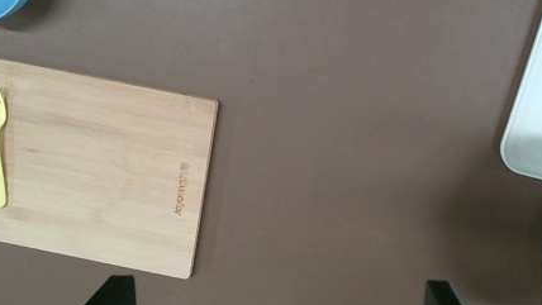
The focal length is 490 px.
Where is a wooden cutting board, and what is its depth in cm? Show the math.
Pixel: (107, 157)
Edges: (56, 252), (90, 77)
Size in the image = sqrt((90 - 56)^2 + (252 - 77)^2) = 178 px
Actual size: about 23.8 cm
Distance = focal length * actual size / size in the image = 490 * 23.8 / 178 = 65.5 cm
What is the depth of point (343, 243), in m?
0.637
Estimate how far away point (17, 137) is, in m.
0.616
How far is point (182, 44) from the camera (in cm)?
60.2
